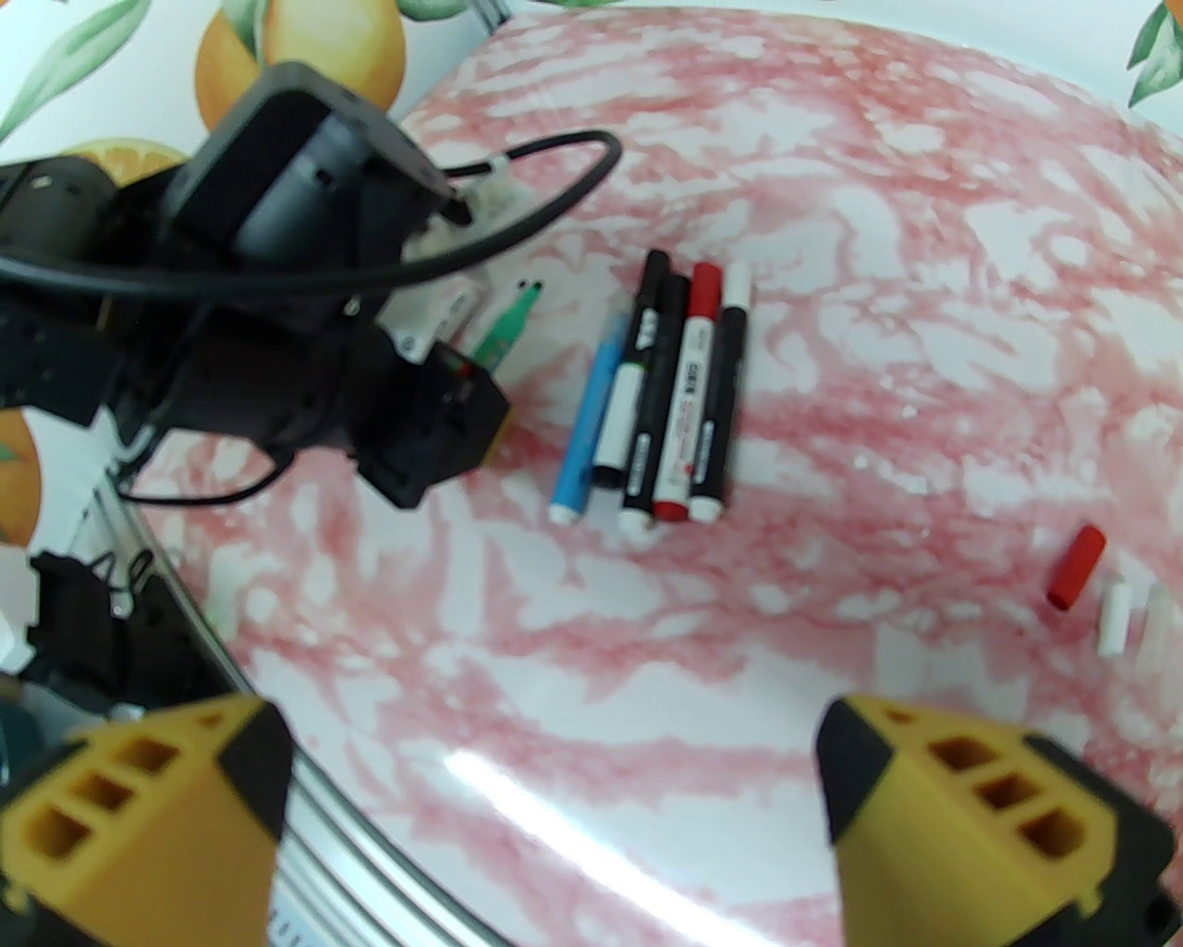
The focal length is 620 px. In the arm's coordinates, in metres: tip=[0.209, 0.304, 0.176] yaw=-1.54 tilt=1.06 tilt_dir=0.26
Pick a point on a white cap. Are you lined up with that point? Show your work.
White cap: pixel (737, 281)
Where the gripper would land, going straight down: (717, 758)
Offset right in the image ≈ 0.042 m
Offset up in the image ≈ 0.231 m
Image right, in the arm's axes = (cos(yaw), sin(yaw)) = (cos(-1.54), sin(-1.54)) = (0.031, -1.000)
Image up, in the arm's axes = (-sin(yaw), cos(yaw)) = (1.000, 0.031)
Move = offset right × image right + offset up × image up = 0.042 × (0.031, -1.000) + 0.231 × (1.000, 0.031) = (0.232, -0.035) m
Target = tip + move = (0.209, 0.304) + (0.232, -0.035) = (0.441, 0.269) m
Length of the move = √(0.232² + (-0.035)²) = 0.235 m
Lined up (within 0.02 m)? 0.235 ≥ 0.02, so no
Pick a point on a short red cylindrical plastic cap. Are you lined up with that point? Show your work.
Short red cylindrical plastic cap: pixel (1066, 577)
Where the gripper would land, going straight down: (717, 758)
Offset right in the image ≈ 0.167 m
Offset up in the image ≈ 0.042 m
Image right, in the arm's axes = (cos(yaw), sin(yaw)) = (cos(-1.54), sin(-1.54)) = (0.031, -1.000)
Image up, in the arm's axes = (-sin(yaw), cos(yaw)) = (1.000, 0.031)
Move = offset right × image right + offset up × image up = 0.167 × (0.031, -1.000) + 0.042 × (1.000, 0.031) = (0.047, -0.166) m
Target = tip + move = (0.209, 0.304) + (0.047, -0.166) = (0.256, 0.138) m
Length of the move = √(0.047² + (-0.166)²) = 0.173 m
Lined up (within 0.02 m)? 0.173 ≥ 0.02, so no
